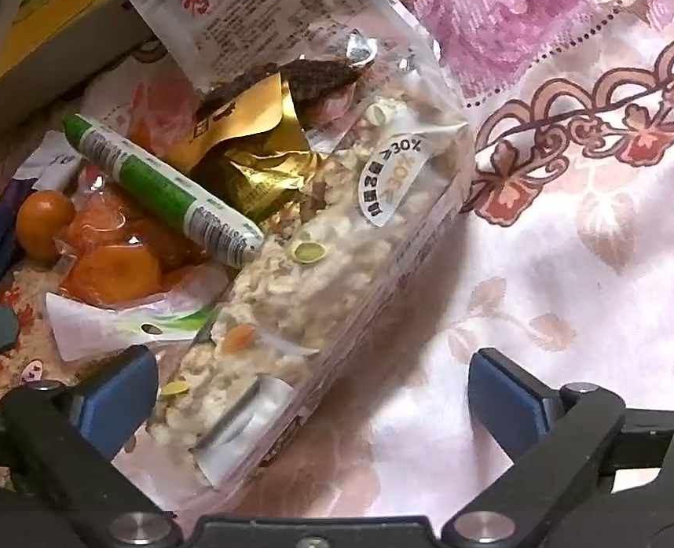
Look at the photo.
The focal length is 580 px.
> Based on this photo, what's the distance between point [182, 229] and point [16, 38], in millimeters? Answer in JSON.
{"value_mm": 340}
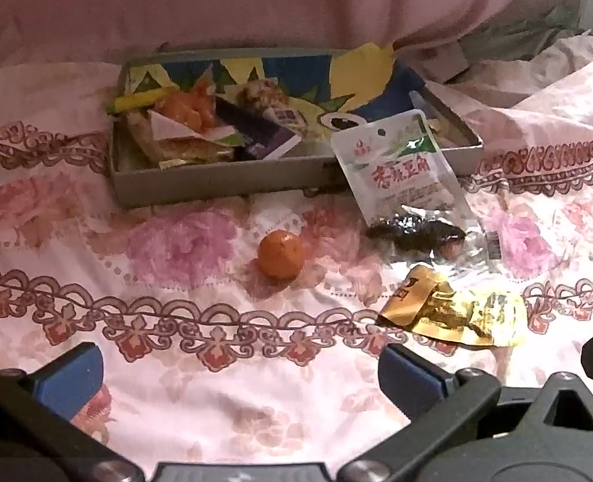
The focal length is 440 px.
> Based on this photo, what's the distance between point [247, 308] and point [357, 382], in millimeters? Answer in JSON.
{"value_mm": 89}
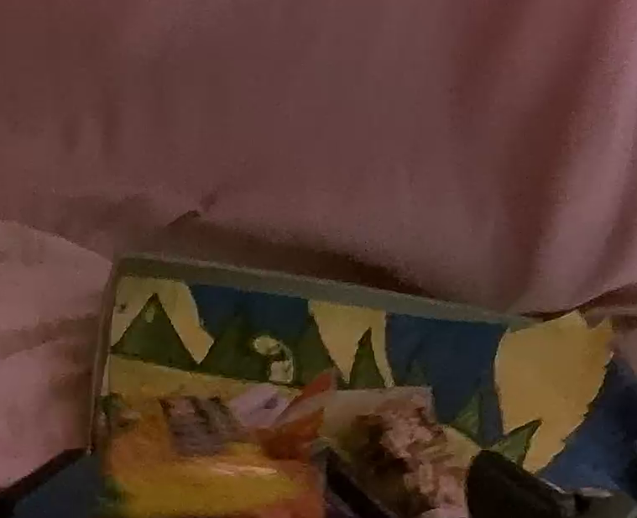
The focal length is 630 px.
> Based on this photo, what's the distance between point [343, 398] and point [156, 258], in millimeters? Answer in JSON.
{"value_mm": 134}
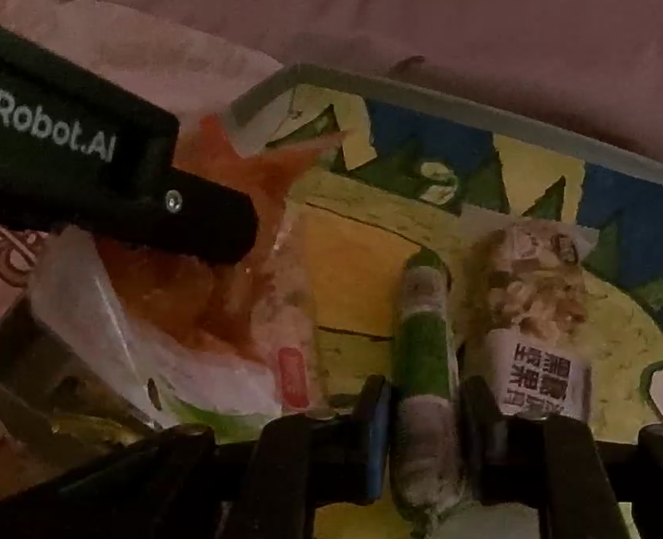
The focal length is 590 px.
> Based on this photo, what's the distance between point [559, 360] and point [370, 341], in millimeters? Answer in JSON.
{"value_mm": 72}
